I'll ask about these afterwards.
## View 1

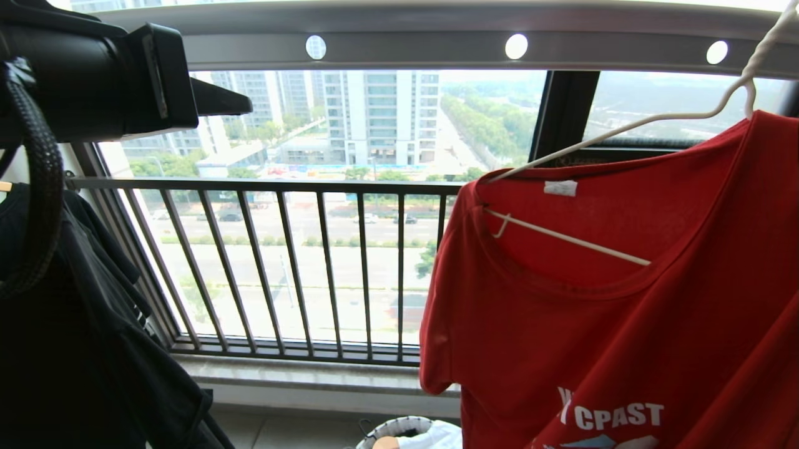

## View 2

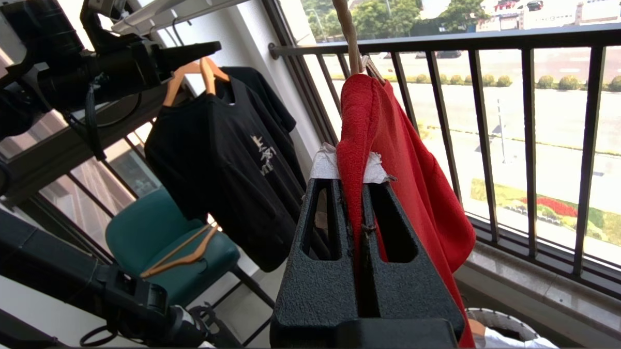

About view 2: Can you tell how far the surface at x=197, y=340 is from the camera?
27.6 inches

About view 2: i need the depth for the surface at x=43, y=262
20.6 inches

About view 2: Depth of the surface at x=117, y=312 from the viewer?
24.0 inches

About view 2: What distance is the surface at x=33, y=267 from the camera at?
20.5 inches

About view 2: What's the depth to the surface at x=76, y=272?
22.0 inches

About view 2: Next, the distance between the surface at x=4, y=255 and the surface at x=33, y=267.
1.6 inches

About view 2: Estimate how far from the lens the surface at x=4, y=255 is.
19.5 inches

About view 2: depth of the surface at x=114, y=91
17.6 inches

